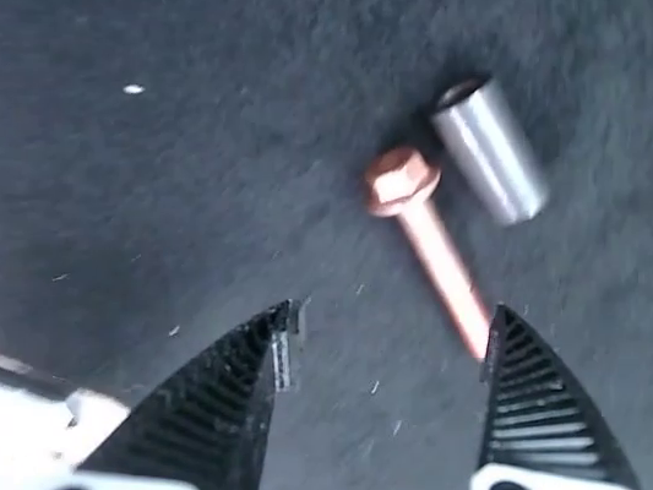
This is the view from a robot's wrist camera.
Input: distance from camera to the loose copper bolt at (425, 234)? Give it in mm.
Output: Roughly 174 millimeters from the viewpoint.
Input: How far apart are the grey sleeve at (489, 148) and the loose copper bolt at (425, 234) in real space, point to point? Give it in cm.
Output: I'd say 3.4 centimeters.
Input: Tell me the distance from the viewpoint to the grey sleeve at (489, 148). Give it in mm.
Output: Depth: 156 millimeters.
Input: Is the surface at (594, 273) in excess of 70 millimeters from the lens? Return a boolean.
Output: true
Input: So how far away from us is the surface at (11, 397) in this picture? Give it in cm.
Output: Around 22.4 centimeters.
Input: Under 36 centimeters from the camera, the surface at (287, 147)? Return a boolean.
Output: true
